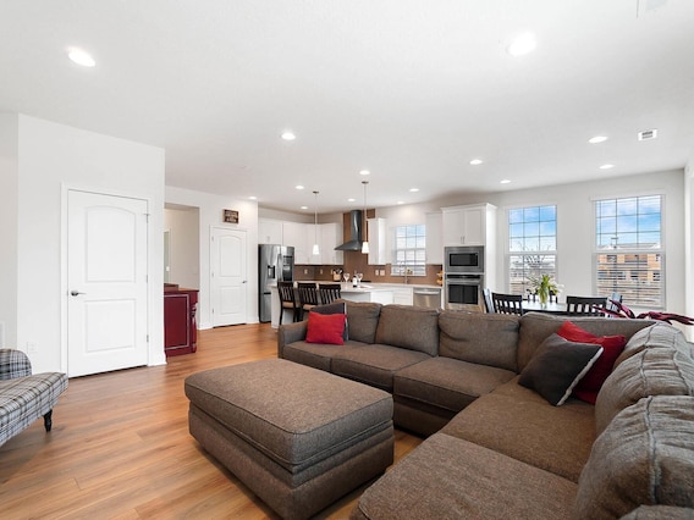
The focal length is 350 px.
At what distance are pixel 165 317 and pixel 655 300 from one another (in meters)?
7.00

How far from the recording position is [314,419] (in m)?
1.72

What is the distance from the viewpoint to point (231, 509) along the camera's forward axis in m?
1.80

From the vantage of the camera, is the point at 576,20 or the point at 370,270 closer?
the point at 576,20

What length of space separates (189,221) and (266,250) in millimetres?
1641

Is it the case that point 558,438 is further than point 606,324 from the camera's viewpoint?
No

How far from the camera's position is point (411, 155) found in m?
4.54

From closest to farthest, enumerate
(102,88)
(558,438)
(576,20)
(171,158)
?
(558,438)
(576,20)
(102,88)
(171,158)

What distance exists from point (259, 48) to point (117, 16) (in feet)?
2.64

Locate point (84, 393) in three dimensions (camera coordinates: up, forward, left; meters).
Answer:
(-1.29, 3.37, 2.52)

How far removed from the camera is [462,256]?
263 inches

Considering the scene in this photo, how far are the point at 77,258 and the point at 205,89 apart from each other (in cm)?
240

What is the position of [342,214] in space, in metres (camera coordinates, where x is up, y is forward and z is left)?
(1.17, 9.10, 0.11)

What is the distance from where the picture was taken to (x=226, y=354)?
4.85m

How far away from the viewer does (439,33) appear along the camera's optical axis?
7.12ft

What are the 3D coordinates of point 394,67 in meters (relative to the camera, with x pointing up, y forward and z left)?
(1.38, 2.54, -0.34)

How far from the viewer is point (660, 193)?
5.22 m

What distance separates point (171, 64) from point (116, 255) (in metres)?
2.50

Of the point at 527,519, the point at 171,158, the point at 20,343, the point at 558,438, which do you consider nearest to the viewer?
the point at 527,519

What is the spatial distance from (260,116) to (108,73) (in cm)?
122

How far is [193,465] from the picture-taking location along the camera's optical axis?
220 centimetres

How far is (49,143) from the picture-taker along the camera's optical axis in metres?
3.58

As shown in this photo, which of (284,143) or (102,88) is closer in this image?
(102,88)
